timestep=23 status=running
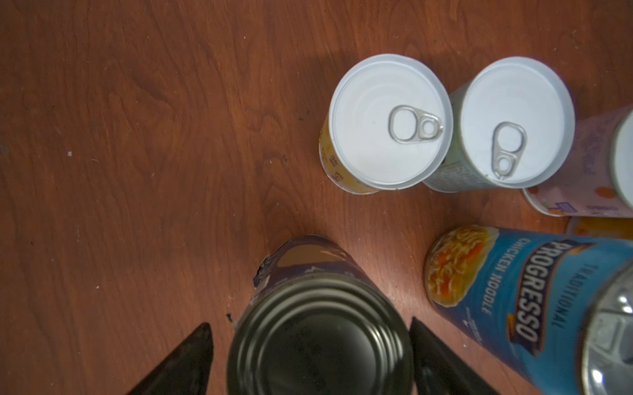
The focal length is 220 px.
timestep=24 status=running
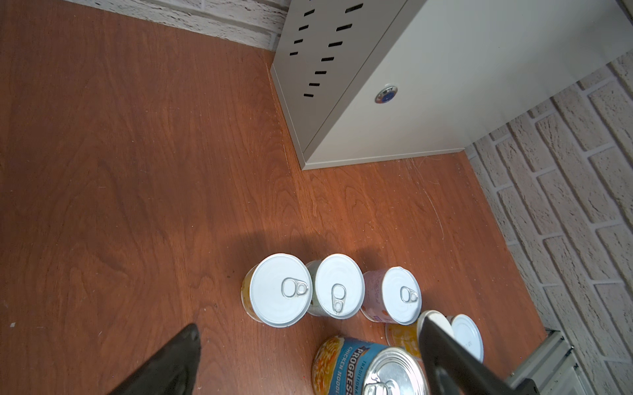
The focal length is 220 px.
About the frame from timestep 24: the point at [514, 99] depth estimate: 429 mm.
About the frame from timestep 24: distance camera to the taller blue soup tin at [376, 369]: 223 mm.
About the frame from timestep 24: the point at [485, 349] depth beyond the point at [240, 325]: 166 mm.
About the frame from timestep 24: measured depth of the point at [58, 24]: 306 mm.
